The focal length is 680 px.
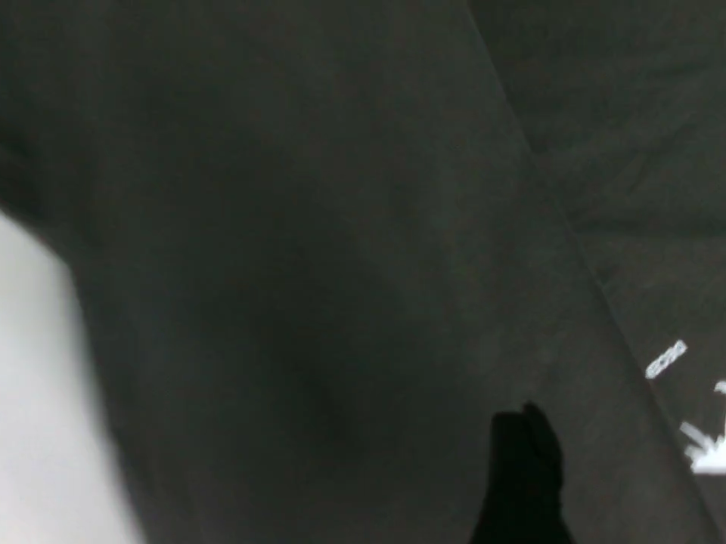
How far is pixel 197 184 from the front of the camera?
248mm

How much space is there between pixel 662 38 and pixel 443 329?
13.6 centimetres

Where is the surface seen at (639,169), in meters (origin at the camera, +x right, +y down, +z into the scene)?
(0.101, -0.038, 0.247)

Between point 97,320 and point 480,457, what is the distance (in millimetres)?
142

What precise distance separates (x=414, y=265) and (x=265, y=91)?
0.272ft

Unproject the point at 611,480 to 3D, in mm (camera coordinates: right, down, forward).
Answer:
(88, 74, 238)

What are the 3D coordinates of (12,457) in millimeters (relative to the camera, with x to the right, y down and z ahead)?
(-120, 64, 243)

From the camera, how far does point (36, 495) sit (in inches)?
9.53

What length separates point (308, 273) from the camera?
24.5 centimetres

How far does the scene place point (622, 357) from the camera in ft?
0.79

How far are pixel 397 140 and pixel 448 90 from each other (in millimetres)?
27

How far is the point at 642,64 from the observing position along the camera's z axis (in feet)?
0.82

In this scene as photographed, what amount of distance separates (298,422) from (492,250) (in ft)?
0.30

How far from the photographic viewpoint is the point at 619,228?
24.5 centimetres

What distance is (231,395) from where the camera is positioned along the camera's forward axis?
0.795 ft

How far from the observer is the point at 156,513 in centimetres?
24.1

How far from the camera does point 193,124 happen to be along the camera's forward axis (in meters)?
0.25

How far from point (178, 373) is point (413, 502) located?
9.3cm
